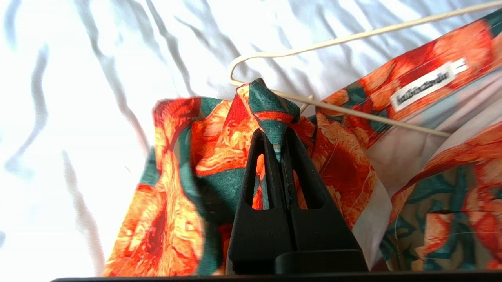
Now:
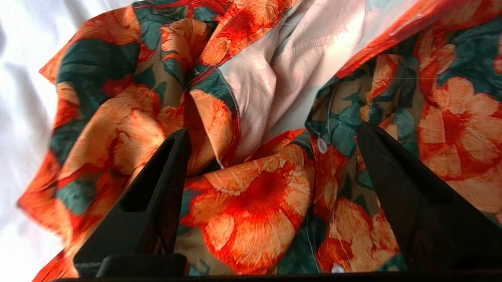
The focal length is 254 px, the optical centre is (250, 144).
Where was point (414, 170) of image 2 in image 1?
on the gripper
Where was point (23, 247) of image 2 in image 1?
out of view
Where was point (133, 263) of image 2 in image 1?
on the gripper
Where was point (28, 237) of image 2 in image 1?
out of view
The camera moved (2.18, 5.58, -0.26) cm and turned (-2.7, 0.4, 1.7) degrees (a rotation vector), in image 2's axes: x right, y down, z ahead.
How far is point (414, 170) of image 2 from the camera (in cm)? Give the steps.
In image 1: it moves with the camera, so can't triangulate
Depth ≈ 9.5 cm
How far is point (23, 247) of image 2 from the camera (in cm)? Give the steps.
In image 1: out of view, so can't triangulate
Depth ≈ 17.5 cm
